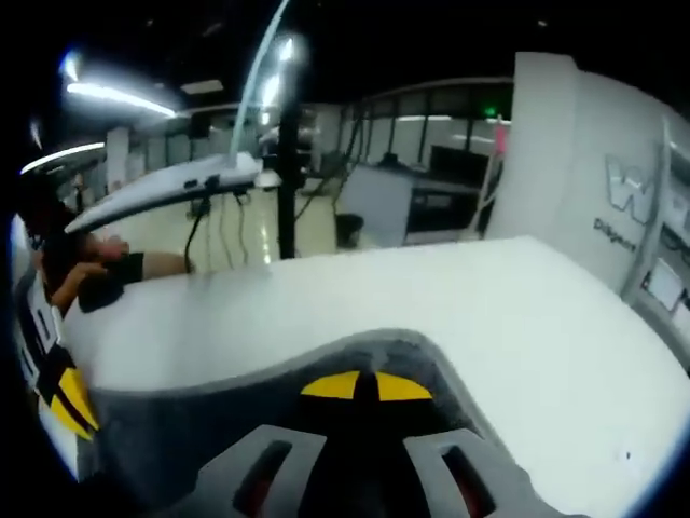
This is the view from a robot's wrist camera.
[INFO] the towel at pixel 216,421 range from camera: 96 millimeters
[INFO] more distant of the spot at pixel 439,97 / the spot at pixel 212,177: The spot at pixel 439,97
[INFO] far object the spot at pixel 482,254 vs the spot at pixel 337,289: The spot at pixel 482,254
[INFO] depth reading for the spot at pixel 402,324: 220 millimeters
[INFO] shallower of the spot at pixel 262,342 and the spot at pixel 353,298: The spot at pixel 262,342
